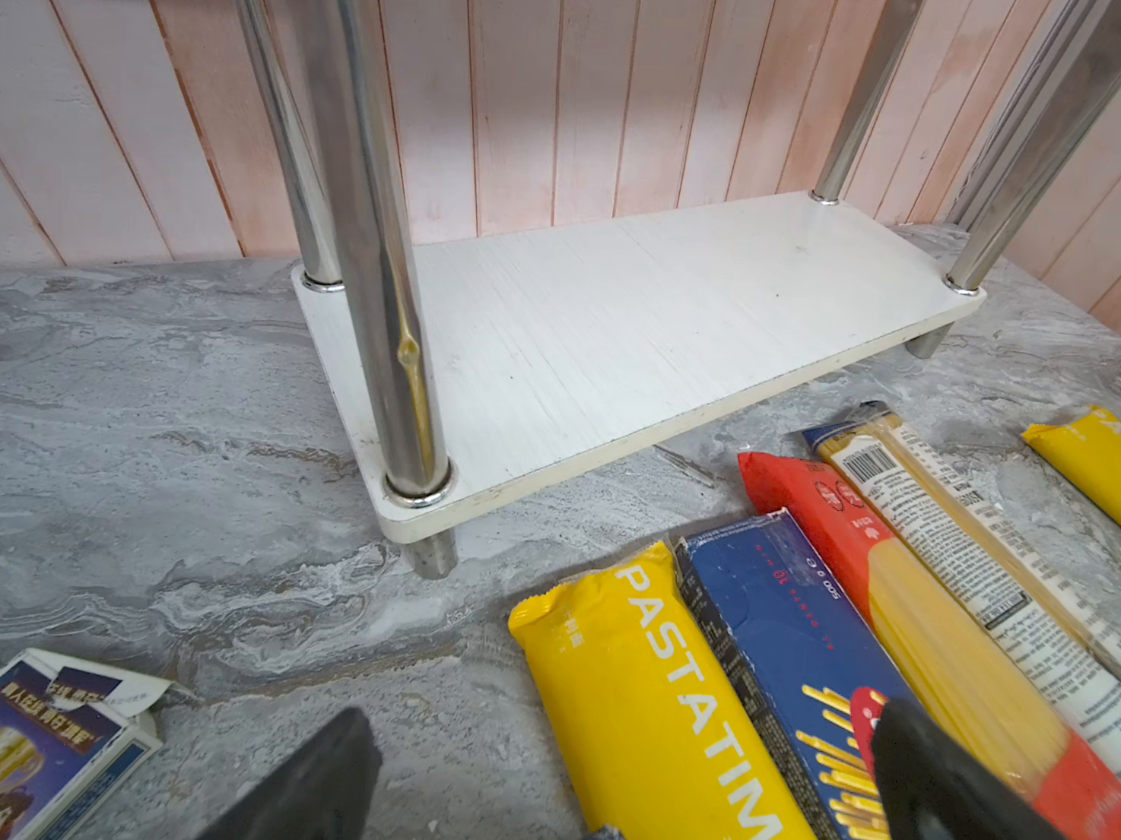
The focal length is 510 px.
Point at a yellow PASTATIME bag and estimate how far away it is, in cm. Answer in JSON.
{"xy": [674, 775], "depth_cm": 19.6}
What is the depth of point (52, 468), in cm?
27.0
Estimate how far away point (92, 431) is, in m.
0.288
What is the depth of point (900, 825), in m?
0.086
